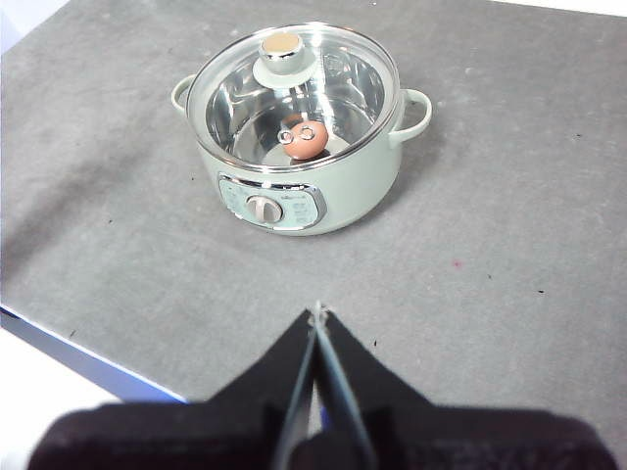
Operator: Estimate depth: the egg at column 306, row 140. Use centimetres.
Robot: around 52.9 centimetres
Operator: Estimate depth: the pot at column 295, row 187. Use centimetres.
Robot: around 44.5 centimetres
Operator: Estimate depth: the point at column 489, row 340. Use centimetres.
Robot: around 45.1 centimetres
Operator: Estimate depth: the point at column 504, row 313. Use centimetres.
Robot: around 46.4 centimetres
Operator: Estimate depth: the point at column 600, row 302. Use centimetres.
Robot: around 45.8 centimetres
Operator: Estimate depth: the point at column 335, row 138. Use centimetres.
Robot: around 59.3 centimetres
